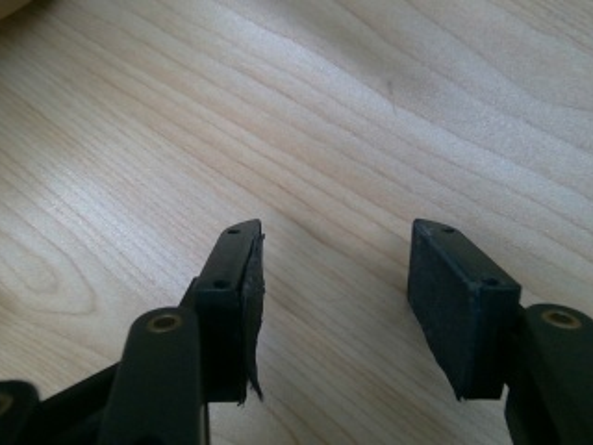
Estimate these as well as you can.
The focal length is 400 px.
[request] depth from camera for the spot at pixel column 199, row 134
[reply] 120 mm
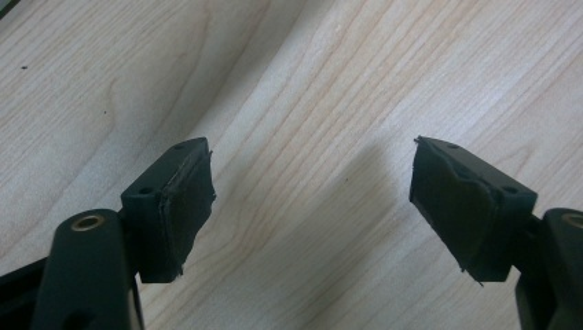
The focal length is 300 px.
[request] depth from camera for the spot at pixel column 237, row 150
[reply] 114 mm
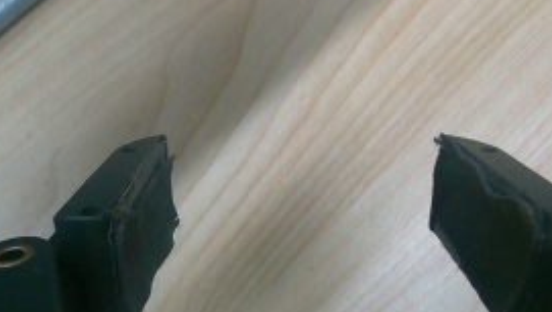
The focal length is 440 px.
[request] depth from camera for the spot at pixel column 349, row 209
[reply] 154 mm
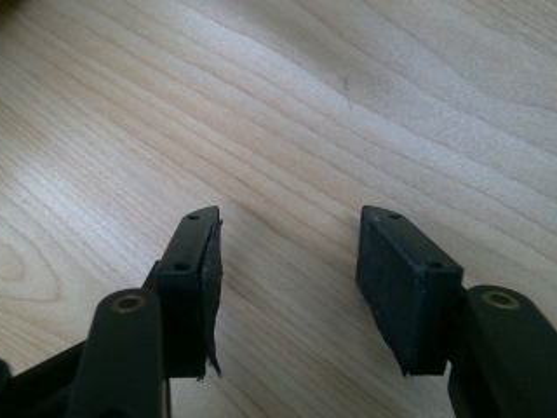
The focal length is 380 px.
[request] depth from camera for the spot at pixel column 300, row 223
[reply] 113 mm
